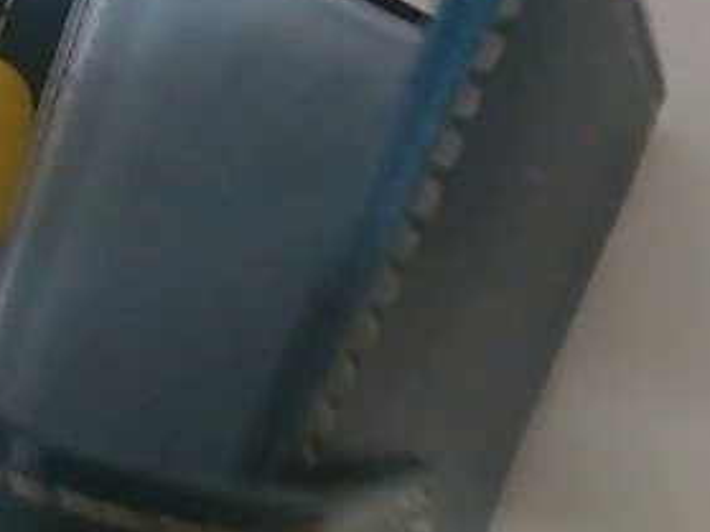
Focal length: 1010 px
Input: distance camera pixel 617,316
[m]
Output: 0.132 metres.
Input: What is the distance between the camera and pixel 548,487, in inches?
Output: 5.2 inches.
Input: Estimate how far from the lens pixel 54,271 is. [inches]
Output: 3.7 inches.
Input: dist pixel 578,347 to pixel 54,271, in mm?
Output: 70 millimetres.
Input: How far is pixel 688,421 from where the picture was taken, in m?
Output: 0.129 metres.
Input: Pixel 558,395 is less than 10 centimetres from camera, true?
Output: No.
